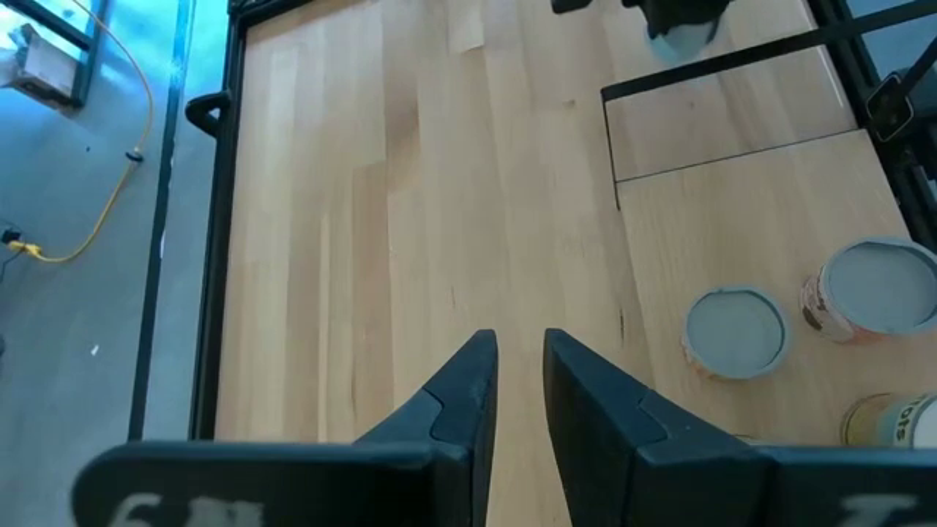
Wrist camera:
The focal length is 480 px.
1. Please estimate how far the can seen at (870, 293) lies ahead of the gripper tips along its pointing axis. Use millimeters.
About 183 millimeters.
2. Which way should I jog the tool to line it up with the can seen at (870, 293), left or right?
Right.
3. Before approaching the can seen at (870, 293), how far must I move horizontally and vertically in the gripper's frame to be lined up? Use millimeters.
246 millimeters right; 63 millimeters down.
